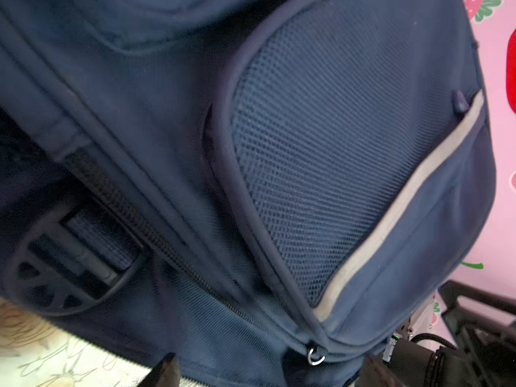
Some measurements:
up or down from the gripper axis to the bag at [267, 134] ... up
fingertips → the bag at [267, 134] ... 79mm
